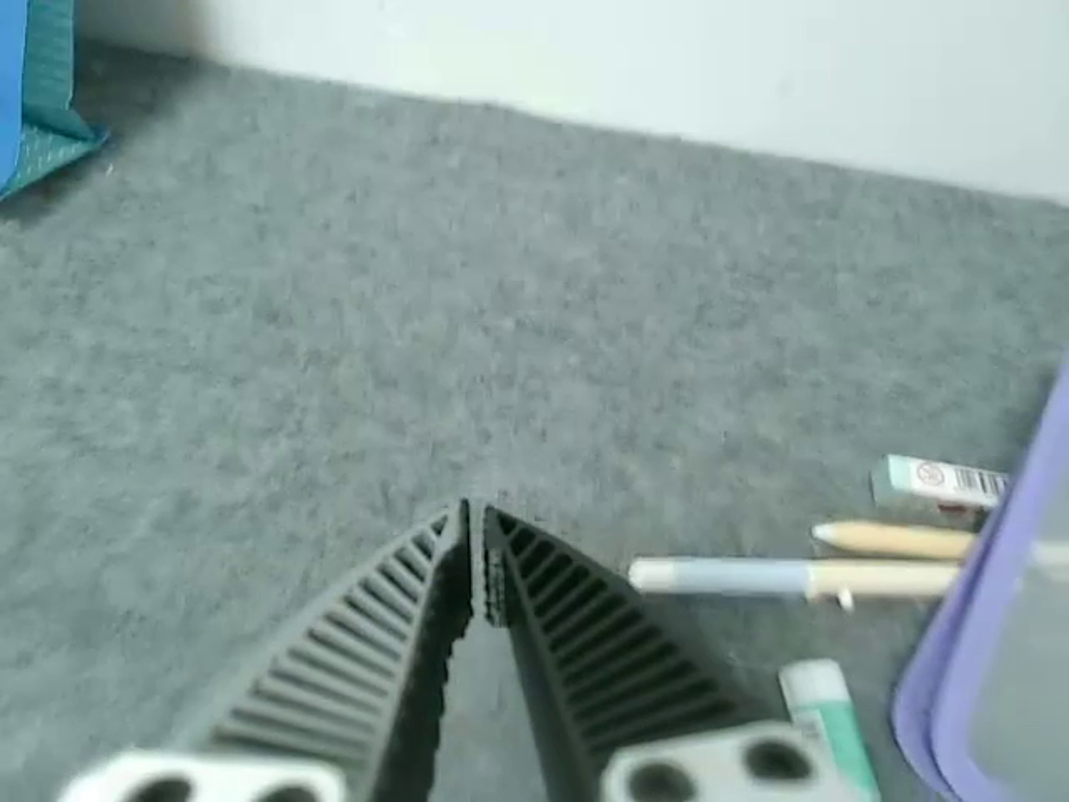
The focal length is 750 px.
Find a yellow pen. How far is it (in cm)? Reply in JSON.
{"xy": [892, 537], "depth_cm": 28.3}
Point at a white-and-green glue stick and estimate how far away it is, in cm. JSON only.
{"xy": [820, 697], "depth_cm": 23.3}
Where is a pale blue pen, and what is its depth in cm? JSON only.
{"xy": [752, 578], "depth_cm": 26.4}
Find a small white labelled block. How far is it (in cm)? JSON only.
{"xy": [941, 483], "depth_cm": 28.9}
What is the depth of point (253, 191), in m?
0.381
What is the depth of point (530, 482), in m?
0.290
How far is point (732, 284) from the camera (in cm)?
36.8
